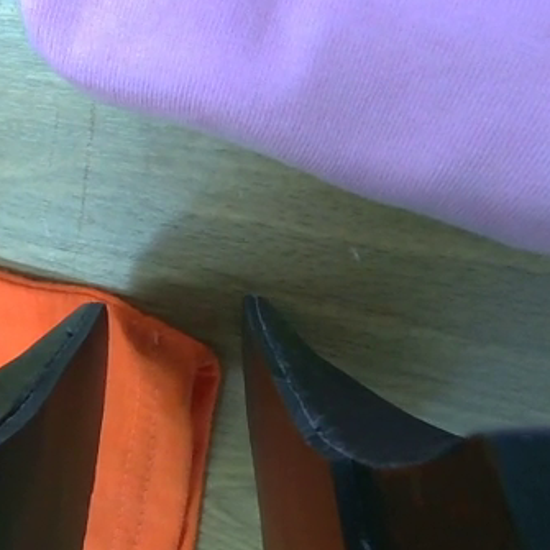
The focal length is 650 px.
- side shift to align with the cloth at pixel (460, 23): 0.04 metres to the right
